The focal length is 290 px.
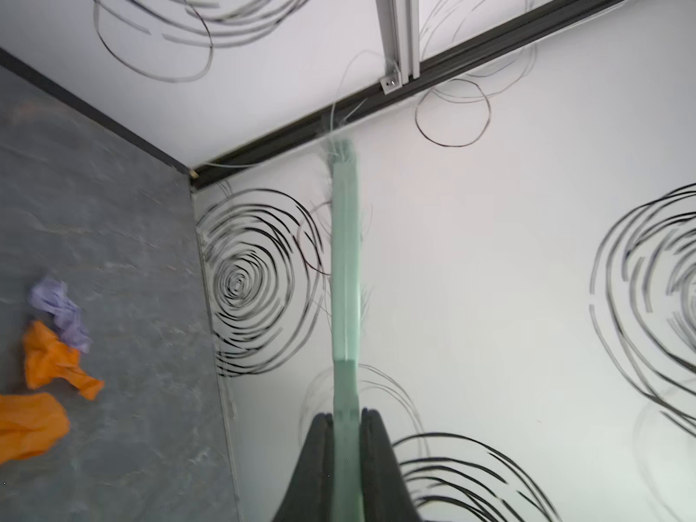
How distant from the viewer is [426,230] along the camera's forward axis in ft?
1.532

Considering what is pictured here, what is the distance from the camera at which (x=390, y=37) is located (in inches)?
16.76

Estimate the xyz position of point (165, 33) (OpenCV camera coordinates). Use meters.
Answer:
(-0.217, -0.253, 0.343)

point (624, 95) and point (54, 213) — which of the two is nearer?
point (54, 213)

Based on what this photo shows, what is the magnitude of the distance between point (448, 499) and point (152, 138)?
2.179 feet

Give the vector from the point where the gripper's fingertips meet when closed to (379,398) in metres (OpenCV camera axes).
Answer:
(0.049, 0.143, 0.343)

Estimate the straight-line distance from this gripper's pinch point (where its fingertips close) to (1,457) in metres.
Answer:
0.264

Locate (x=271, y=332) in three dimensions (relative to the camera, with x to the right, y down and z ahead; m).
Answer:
(-0.131, 0.115, 0.498)

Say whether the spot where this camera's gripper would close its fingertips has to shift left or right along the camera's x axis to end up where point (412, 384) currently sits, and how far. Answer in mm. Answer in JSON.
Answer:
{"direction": "right", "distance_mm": 96}

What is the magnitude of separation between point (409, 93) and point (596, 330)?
17.06 inches

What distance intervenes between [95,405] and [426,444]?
392 mm

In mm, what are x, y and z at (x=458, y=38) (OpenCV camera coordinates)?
(175, -330, 463)

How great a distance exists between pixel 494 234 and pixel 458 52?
28.6 cm

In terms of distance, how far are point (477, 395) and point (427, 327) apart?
10.6cm

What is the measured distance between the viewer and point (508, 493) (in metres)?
0.379

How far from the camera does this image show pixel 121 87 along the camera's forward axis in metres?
0.380

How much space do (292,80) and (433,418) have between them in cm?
51.5

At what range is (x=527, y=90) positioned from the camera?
469 mm

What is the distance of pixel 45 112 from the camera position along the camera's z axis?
0.306m

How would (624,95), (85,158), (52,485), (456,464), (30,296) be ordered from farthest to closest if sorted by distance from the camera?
1. (624,95)
2. (456,464)
3. (85,158)
4. (30,296)
5. (52,485)

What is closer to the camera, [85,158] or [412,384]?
[85,158]

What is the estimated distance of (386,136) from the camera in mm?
512

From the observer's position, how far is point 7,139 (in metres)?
0.266

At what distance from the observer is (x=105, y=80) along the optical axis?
36.5cm

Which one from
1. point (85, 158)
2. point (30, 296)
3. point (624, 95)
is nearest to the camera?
point (30, 296)

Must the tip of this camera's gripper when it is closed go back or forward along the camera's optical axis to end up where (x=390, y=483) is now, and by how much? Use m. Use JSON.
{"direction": "back", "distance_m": 0.030}
